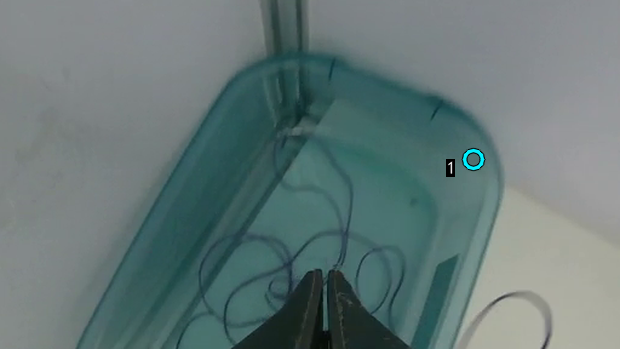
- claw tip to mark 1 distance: 32 centimeters
